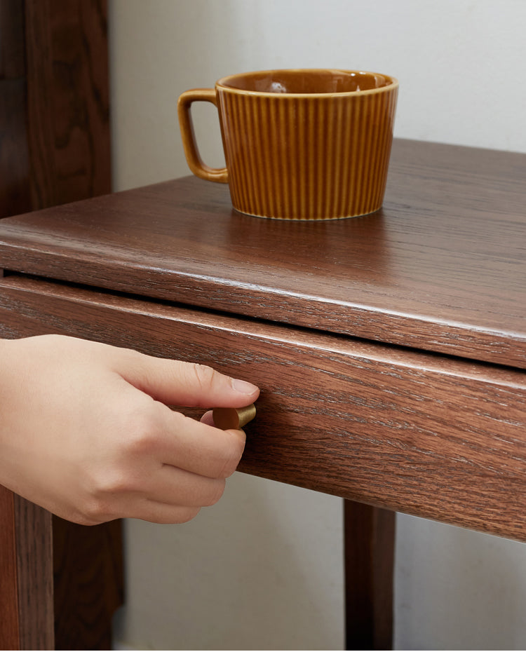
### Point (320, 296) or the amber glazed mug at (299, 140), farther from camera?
the amber glazed mug at (299, 140)

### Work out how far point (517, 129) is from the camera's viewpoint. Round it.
0.92 meters

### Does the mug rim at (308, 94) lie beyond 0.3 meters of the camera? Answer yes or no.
yes

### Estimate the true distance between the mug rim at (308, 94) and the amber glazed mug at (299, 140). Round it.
0.03 meters

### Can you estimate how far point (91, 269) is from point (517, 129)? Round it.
0.45 meters

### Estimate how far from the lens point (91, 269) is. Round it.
0.60 meters

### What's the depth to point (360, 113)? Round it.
0.65 meters

